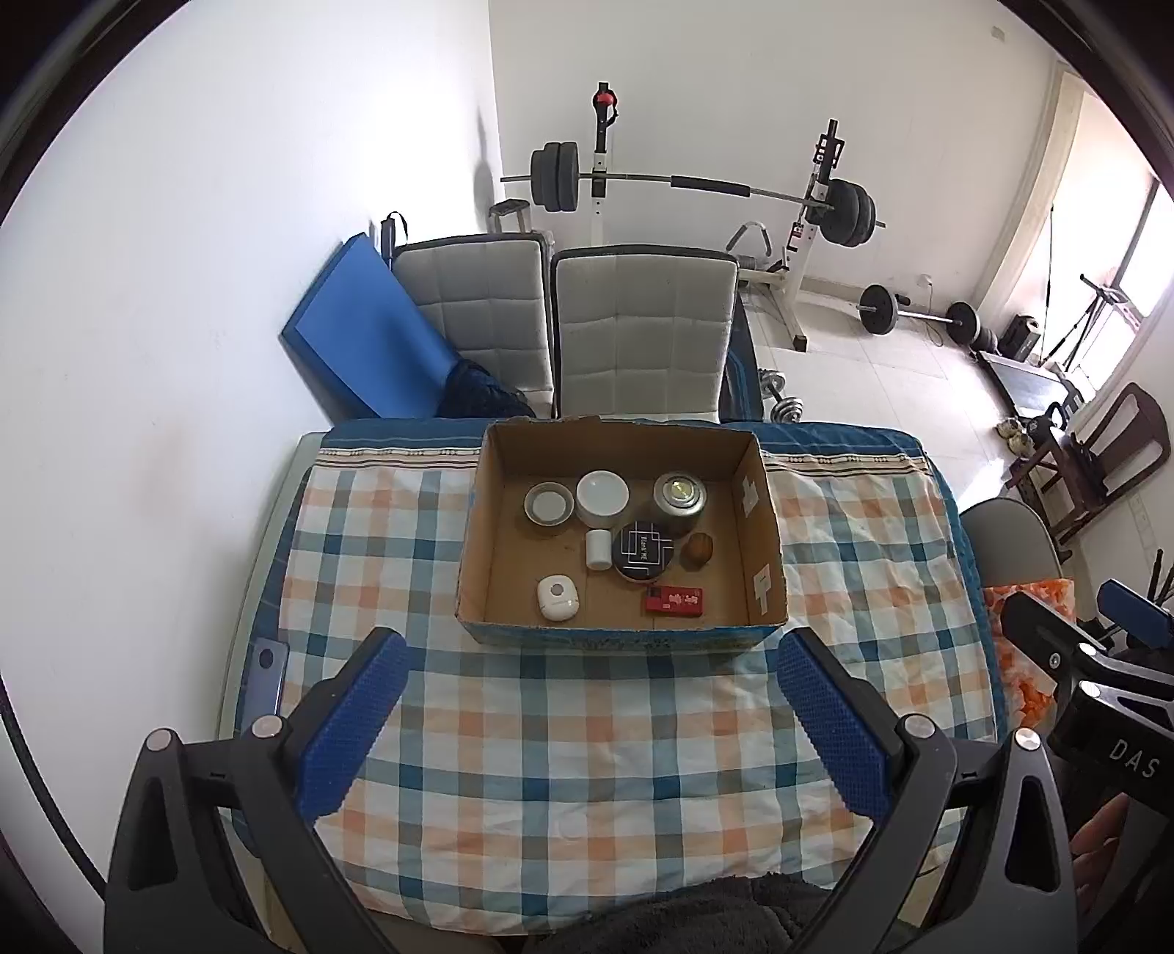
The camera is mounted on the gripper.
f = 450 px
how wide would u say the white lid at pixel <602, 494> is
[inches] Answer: 2.6 in
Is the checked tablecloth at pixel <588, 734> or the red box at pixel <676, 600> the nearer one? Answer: the checked tablecloth
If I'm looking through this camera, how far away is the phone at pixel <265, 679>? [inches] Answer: 17.5 in
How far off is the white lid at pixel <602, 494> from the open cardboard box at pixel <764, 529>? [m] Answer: 0.197 m
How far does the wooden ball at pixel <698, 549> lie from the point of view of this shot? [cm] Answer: 52.5 cm
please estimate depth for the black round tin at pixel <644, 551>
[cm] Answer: 52.0 cm
